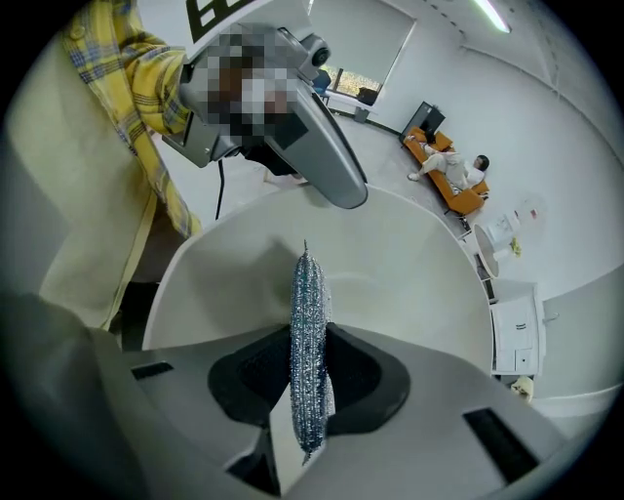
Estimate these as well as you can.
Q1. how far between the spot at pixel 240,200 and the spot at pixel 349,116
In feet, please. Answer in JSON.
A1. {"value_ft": 9.9}

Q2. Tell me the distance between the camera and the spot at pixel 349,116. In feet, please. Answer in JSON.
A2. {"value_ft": 7.9}

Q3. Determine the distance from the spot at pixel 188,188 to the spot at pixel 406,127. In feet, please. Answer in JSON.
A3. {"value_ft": 13.2}

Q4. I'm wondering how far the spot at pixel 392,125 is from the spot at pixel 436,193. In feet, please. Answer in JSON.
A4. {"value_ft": 6.4}

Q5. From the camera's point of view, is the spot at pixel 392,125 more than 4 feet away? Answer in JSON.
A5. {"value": true}

